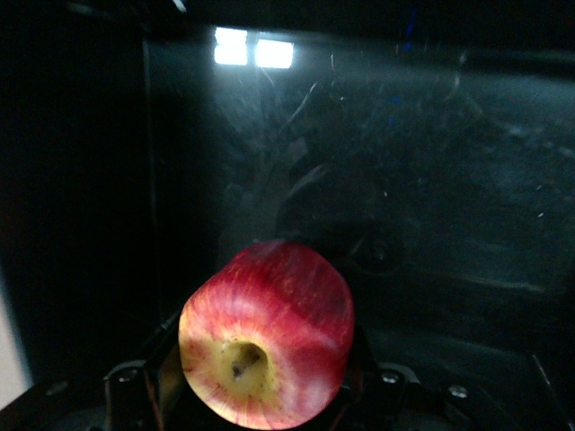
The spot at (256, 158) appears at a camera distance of 0.20 meters.
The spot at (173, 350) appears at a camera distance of 0.13 meters.
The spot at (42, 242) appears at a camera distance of 0.16 meters.
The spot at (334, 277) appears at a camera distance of 0.14 meters.
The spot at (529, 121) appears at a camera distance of 0.16 meters.
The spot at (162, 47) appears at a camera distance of 0.19 meters.
